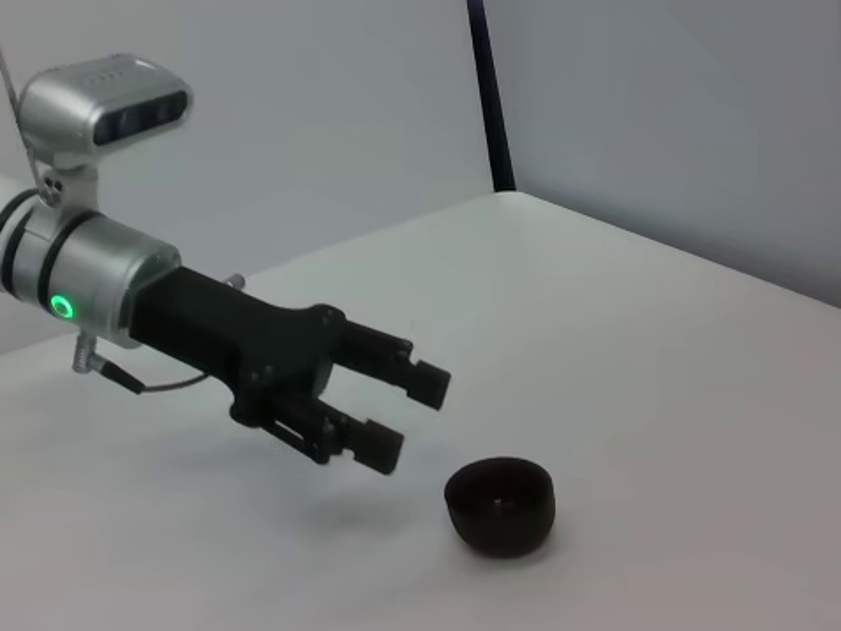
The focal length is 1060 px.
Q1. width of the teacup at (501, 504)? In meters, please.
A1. About 0.048 m.

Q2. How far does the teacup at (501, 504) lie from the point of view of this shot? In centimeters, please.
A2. 51.1 cm.

